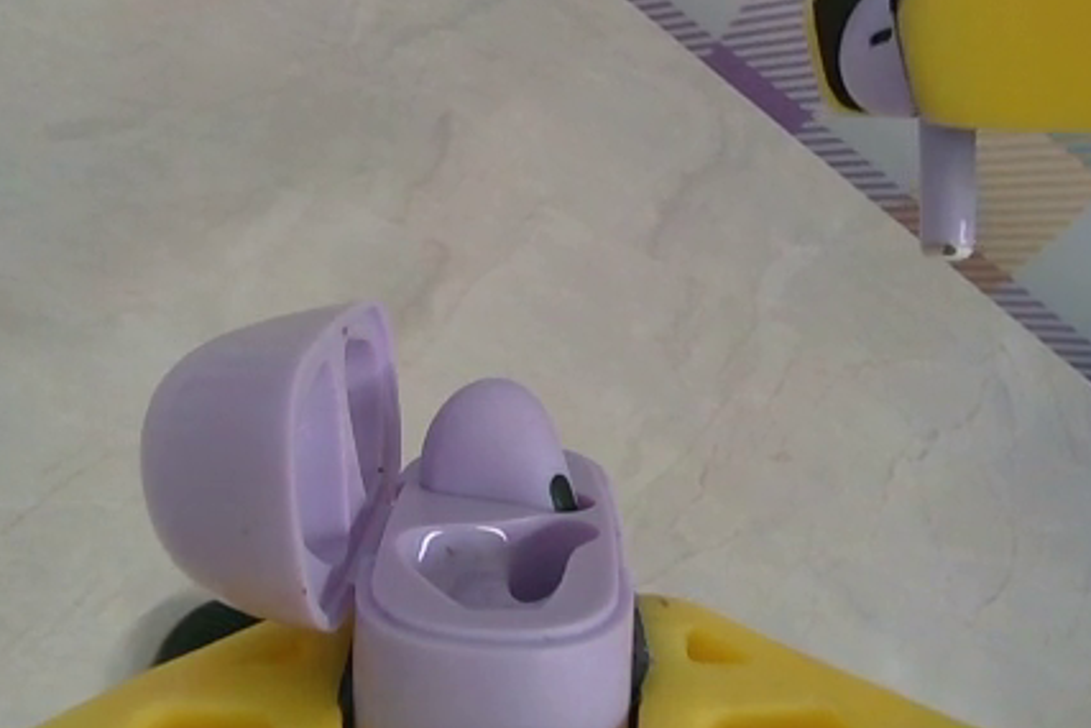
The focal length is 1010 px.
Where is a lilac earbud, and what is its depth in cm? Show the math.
Position in the image: (491, 445)
Edges: (429, 429), (560, 450)
Size in pixels = √((560 - 429)² + (450 - 429)²) = 133 px
True size ≈ 1.2 cm
Depth = focal length · true size / size in pixels = 1010 · 1.2 / 133 = 9.1 cm
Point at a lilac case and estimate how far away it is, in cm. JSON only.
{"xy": [328, 512], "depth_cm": 7.3}
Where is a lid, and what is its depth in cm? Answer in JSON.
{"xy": [272, 432], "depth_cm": 6.6}
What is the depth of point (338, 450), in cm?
7.6
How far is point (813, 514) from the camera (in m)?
0.431
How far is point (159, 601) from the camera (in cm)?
29.4
